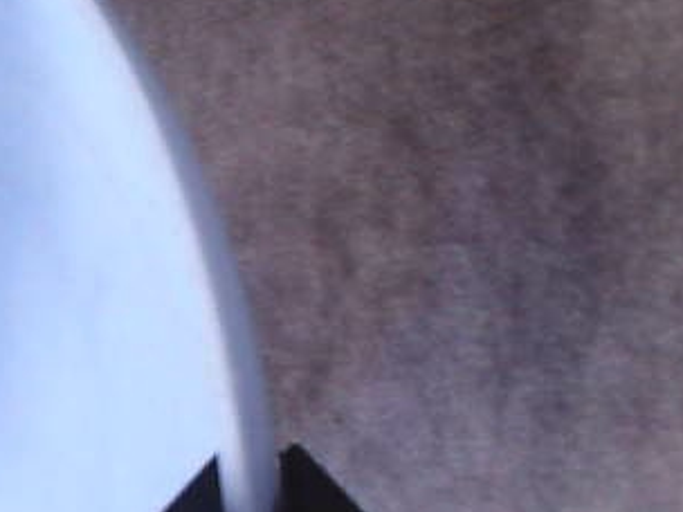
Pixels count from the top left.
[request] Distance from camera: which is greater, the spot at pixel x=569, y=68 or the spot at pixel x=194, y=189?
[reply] The spot at pixel x=569, y=68
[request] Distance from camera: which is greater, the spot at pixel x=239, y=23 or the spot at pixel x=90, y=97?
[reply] The spot at pixel x=239, y=23
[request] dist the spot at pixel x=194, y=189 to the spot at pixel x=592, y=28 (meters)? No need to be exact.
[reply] Around 0.11 metres
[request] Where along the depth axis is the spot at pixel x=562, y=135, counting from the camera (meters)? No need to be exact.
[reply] Around 0.19 metres
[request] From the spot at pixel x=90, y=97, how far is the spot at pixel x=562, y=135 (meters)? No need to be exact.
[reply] Around 0.09 metres
